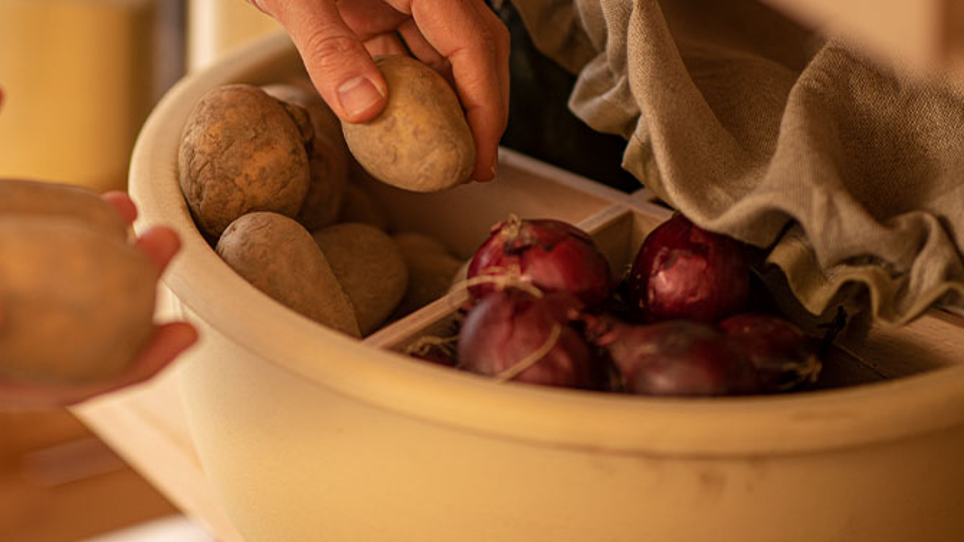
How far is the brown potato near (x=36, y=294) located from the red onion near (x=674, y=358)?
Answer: The actual distance between the brown potato near (x=36, y=294) and the red onion near (x=674, y=358) is close to 238 millimetres.
